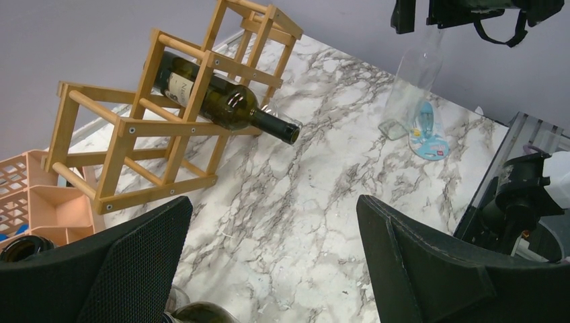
Left or right of the gripper: the wine bottle at pixel column 28, row 245?

left

From the tips of the fingers, how far is it to the wine rack at pixel column 266, row 23? Measure in centimetres.

41.4

